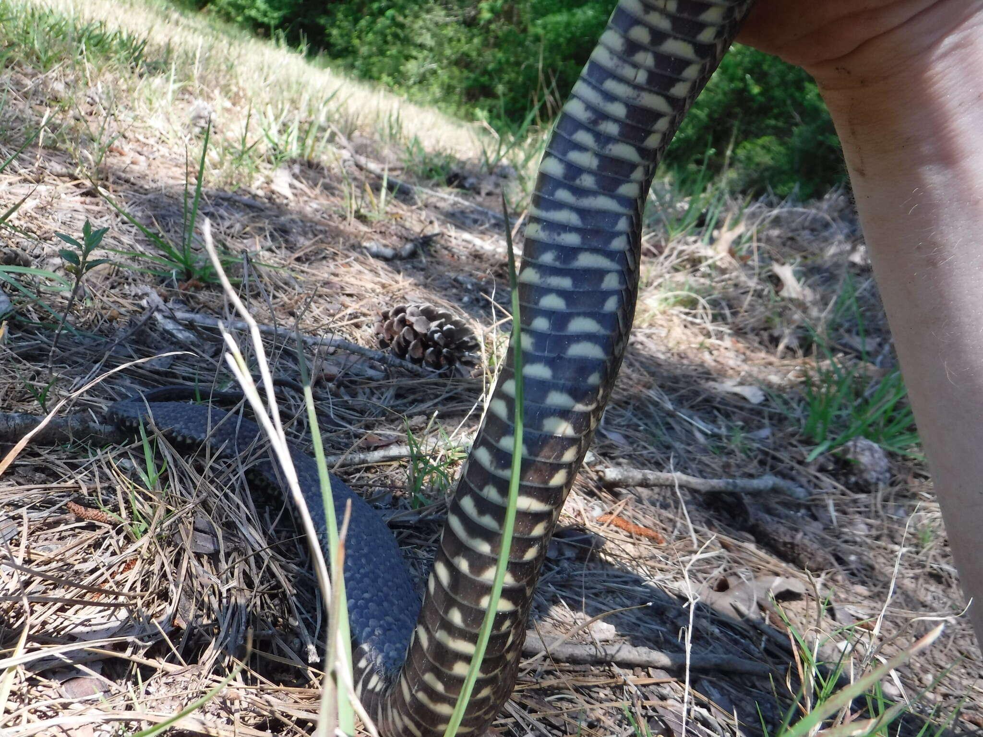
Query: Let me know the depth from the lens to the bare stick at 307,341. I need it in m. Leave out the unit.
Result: 0.550
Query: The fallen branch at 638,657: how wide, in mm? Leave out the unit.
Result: 9
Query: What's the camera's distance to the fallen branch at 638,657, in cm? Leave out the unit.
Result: 40.4
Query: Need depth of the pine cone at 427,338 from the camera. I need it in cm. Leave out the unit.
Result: 56.9
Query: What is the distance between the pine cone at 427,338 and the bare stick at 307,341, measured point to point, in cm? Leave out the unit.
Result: 7.6
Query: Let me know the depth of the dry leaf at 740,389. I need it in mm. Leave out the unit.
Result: 691
